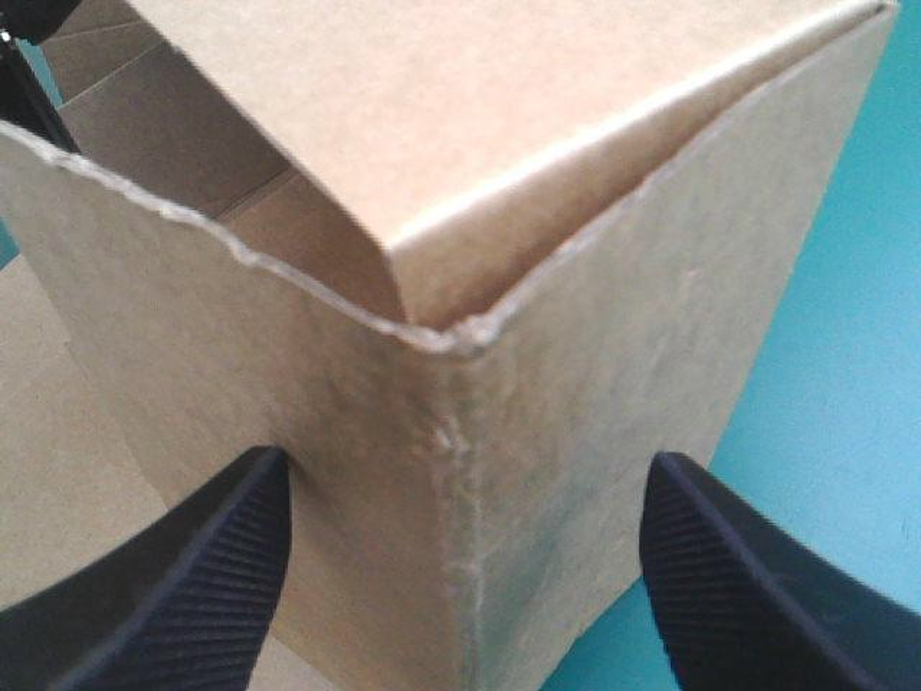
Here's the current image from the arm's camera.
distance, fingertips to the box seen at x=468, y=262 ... 0.051 metres
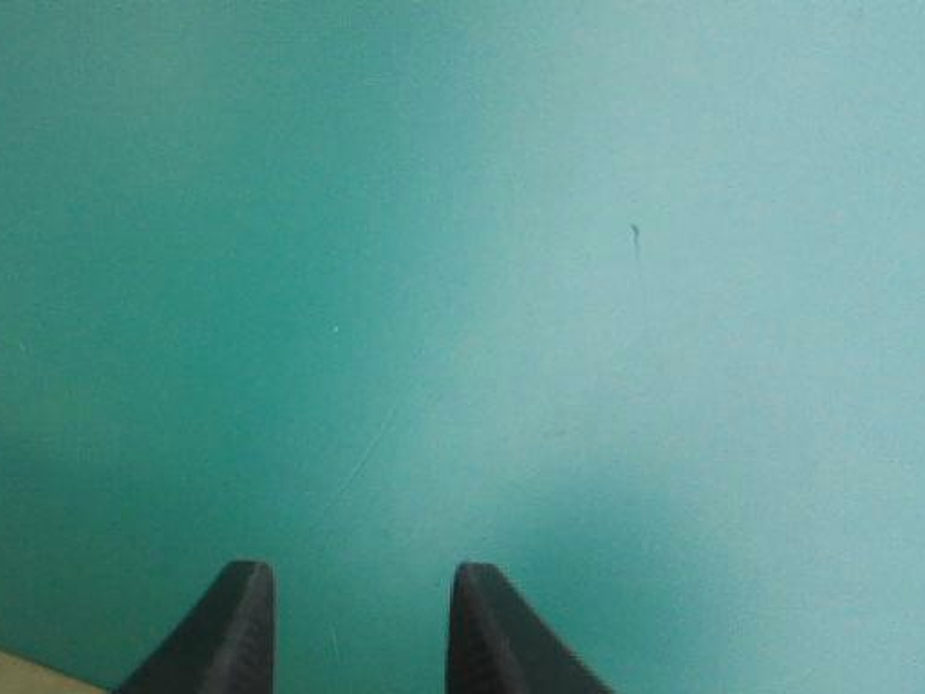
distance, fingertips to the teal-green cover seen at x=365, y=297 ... 0.179 metres
